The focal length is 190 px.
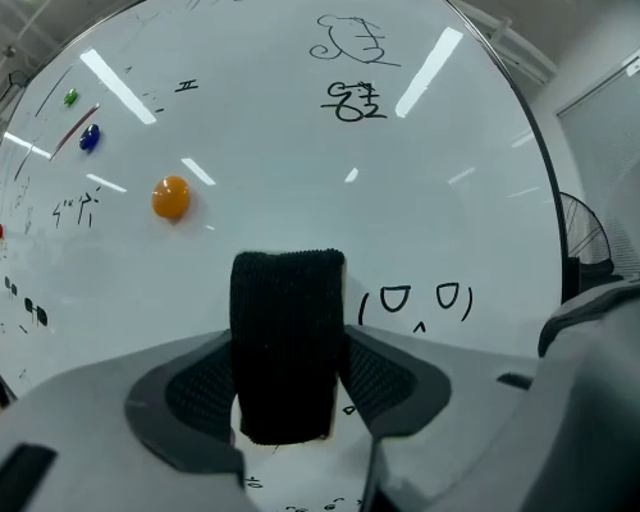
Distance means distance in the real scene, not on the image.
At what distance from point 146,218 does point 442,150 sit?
0.23 m

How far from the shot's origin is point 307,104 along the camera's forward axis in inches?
4.73

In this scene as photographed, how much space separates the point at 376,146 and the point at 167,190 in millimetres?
150

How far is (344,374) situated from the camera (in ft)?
0.29

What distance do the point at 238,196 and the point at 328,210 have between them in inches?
2.33

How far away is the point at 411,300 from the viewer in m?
0.13

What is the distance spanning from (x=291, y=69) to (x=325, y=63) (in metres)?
0.03

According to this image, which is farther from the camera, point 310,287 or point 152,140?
point 152,140

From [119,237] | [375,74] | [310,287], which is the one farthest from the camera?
[375,74]

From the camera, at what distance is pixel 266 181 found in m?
0.12

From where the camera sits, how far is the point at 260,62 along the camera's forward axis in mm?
115

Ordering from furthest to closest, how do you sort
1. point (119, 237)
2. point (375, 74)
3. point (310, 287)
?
point (375, 74)
point (119, 237)
point (310, 287)

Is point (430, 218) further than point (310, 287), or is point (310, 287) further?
point (430, 218)

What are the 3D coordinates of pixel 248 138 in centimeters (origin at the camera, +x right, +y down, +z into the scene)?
(-4.8, -8.2, 11.4)

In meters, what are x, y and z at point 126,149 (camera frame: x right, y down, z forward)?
(-0.163, -0.090, 0.099)

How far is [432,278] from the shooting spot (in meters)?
0.13

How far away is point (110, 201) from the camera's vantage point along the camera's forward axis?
0.322ft

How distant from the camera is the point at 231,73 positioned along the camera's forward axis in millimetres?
112

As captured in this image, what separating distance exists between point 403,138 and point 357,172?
51 mm

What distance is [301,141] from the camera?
11.9 cm

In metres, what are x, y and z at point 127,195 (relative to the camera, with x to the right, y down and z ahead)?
(-0.149, -0.045, 0.101)

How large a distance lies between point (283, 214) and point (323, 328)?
0.235ft

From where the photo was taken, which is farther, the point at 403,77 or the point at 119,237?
the point at 403,77
